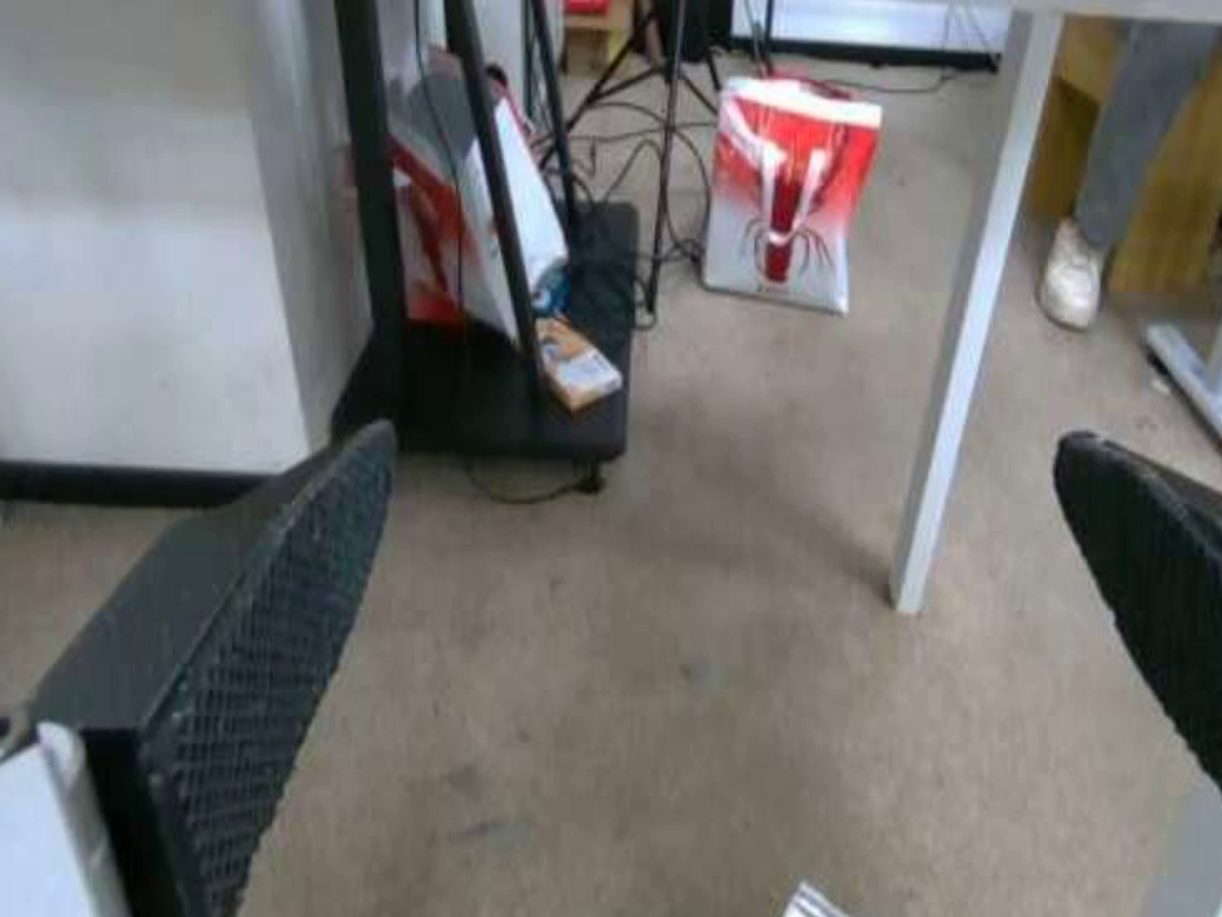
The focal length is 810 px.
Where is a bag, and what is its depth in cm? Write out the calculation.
Position in the image: (796, 140)
Edge pixels: (713, 177), (856, 203)
Apparent span = sqrt((856 - 713)^2 + (203 - 177)^2) = 145 px
True span: about 27.3 cm
Depth = focal length * true span / apparent span = 810 * 27.3 / 145 = 152.5 cm
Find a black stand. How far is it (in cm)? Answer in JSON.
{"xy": [460, 392], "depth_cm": 120.9}
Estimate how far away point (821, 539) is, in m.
1.16
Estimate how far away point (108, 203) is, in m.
0.94
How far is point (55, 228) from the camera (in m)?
0.95
